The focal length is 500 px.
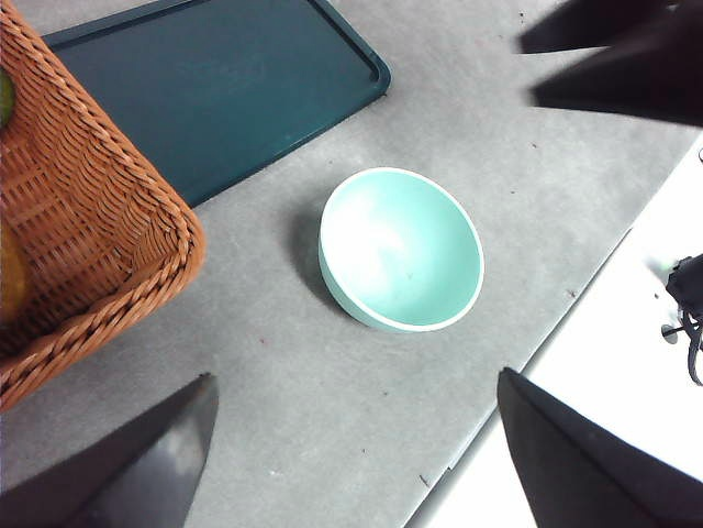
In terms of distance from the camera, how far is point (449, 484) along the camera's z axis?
33.9cm

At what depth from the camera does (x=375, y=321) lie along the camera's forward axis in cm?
32.4

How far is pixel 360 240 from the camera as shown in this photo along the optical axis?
0.39 m

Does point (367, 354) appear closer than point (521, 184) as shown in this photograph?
Yes

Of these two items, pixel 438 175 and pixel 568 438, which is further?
pixel 438 175

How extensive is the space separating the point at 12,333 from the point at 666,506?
12.18 inches

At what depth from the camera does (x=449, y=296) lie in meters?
0.37

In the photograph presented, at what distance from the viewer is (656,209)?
0.54m

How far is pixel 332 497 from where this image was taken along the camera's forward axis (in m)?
0.31

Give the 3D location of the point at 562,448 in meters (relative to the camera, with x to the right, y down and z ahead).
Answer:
(0.036, 0.032, 0.089)

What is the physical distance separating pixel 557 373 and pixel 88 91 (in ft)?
1.36

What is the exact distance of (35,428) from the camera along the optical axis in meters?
0.27

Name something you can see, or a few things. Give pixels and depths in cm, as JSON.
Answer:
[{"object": "dark tray", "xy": [221, 89], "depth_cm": 39.6}, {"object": "mint-green bowl", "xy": [401, 249], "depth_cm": 40.4}, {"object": "wicker basket", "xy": [89, 253], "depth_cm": 30.6}]

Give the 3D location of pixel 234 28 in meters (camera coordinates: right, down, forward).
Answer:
(-0.106, -0.201, 0.426)

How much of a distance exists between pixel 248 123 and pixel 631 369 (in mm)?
383

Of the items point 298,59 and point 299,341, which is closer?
point 299,341

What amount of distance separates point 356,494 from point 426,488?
4.9 cm

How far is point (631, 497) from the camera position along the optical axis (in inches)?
2.79
